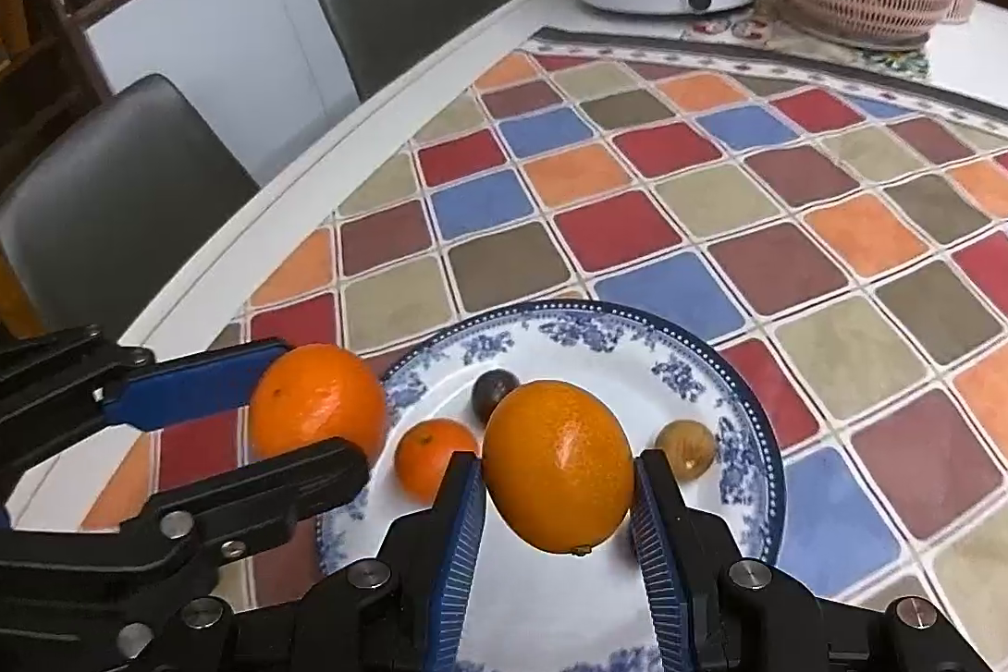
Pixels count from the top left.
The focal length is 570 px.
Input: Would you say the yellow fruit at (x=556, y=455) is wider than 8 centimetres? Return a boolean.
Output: false
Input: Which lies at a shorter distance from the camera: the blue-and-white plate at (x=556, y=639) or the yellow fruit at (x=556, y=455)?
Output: the yellow fruit
